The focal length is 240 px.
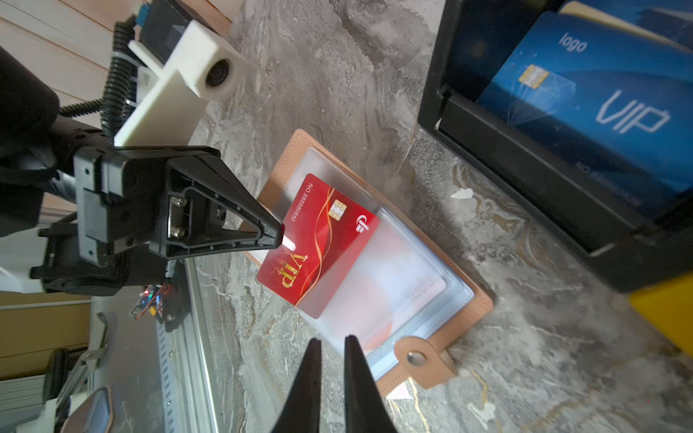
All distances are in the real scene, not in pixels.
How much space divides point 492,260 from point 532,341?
1.64 inches

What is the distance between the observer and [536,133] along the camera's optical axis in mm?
129

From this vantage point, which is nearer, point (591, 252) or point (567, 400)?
point (591, 252)

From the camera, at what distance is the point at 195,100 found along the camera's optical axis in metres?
0.16

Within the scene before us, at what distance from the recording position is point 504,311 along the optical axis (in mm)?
137

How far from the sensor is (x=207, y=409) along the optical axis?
0.961 feet

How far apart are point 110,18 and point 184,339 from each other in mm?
515

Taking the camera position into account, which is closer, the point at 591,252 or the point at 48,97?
the point at 591,252

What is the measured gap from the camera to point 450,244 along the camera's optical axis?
0.521 ft

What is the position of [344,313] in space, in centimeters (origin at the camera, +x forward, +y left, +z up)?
(17.7, -1.1, -6.9)

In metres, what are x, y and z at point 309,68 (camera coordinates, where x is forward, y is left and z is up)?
(0.277, 0.023, 0.156)

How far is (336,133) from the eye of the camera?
0.24 metres

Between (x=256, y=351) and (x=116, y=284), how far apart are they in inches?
9.11

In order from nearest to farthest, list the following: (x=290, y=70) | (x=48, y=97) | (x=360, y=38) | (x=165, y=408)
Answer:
(x=48, y=97) → (x=360, y=38) → (x=290, y=70) → (x=165, y=408)

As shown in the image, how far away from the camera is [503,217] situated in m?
0.14

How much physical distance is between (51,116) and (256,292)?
0.680ft

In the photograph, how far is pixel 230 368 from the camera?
28.0 centimetres

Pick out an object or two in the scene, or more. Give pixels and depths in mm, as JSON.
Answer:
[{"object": "red credit card", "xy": [318, 239], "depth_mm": 160}, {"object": "tan card holder", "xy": [479, 297], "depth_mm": 141}, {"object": "black bin", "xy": [524, 180], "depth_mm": 111}]
